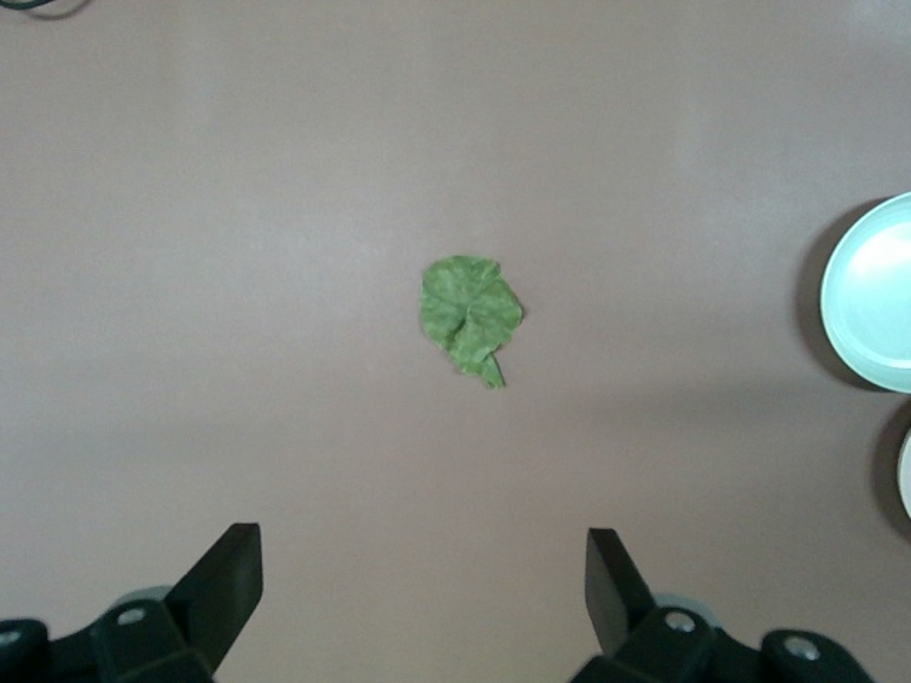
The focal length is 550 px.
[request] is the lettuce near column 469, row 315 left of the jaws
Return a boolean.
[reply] false
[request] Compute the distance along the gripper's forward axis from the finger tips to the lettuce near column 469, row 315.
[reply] 43.1 centimeters
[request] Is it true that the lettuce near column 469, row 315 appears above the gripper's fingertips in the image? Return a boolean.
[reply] true
